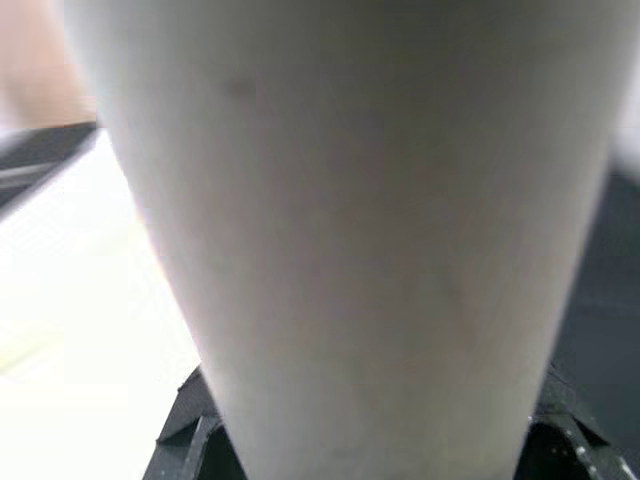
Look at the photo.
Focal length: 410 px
The distance from the camera to the spot at (447, 312) is 4.4 centimetres.
Looking through the camera, the spot at (556, 68) is about 3.6 centimetres away.
The spot at (412, 165) sits 3.7 centimetres from the camera.
The spot at (559, 50) lies at roughly 3.5 centimetres from the camera.
Depth-wise, of the spot at (507, 130) and the spot at (588, 420), the nearer is the spot at (507, 130).
The spot at (264, 347) appears at a camera distance of 5.1 centimetres.
The real-world distance between the spot at (588, 420) and the spot at (412, 165) is approximately 5.4 centimetres.
The spot at (559, 50) and the spot at (507, 130) sit about 0.8 centimetres from each other.
